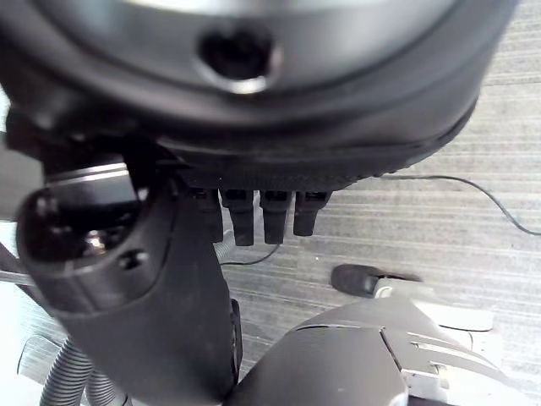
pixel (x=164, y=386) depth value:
6.8 centimetres
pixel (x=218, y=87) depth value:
4.9 centimetres
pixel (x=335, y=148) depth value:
6.0 centimetres
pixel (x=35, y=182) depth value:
18.3 centimetres
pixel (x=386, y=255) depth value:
57.5 centimetres
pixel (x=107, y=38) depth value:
4.1 centimetres
